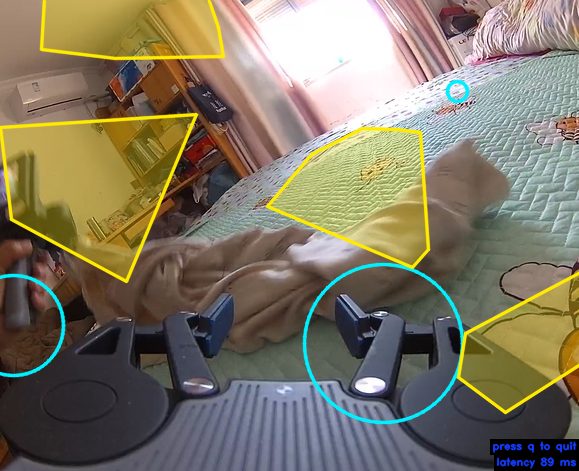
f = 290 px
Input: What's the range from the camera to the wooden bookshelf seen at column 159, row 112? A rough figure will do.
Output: About 2.3 metres.
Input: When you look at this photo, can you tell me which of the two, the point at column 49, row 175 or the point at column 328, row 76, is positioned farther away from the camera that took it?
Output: The point at column 328, row 76.
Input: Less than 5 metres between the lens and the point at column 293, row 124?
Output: Yep.
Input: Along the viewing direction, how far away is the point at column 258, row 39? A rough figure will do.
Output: About 2.1 metres.
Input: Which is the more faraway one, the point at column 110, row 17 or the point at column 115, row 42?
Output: The point at column 115, row 42.
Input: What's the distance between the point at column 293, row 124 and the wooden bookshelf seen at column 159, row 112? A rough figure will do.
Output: About 1.2 metres.
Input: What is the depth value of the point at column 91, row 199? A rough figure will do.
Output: About 2.1 metres.
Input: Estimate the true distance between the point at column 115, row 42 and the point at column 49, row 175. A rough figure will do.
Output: About 1.6 metres.
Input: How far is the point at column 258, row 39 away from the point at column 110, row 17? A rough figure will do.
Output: About 1.4 metres.
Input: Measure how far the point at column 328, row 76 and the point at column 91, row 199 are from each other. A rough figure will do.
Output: About 2.3 metres.
